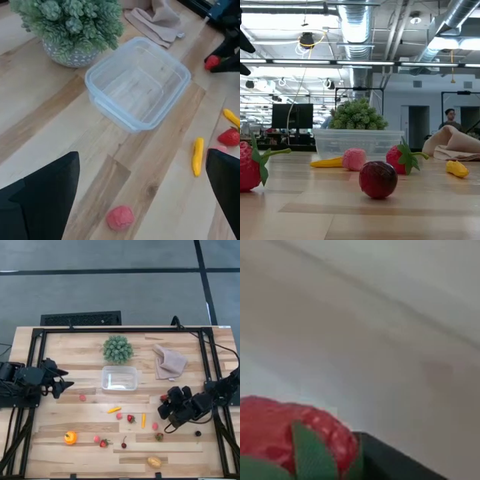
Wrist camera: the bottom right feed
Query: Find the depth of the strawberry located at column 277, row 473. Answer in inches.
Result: 3.3
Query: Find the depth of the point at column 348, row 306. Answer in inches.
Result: 5.4
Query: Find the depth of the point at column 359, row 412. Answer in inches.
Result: 4.9
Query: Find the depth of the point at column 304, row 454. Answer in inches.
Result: 3.5
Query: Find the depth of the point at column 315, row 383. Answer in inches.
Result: 5.0
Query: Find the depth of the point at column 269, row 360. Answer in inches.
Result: 5.0
